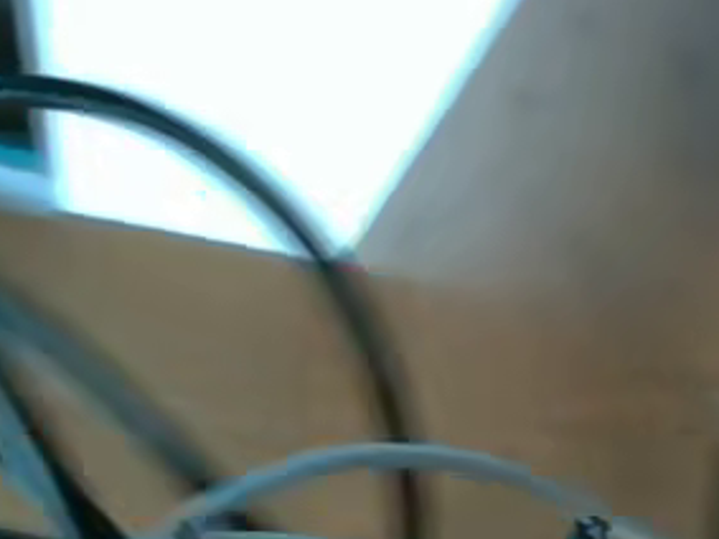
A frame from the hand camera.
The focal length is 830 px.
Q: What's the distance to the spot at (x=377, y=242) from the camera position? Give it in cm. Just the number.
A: 88.6
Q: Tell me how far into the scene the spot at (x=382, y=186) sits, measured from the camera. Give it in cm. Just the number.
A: 87.7
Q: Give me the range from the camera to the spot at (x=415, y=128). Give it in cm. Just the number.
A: 78.3
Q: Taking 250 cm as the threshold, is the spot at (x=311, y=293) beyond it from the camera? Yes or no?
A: no
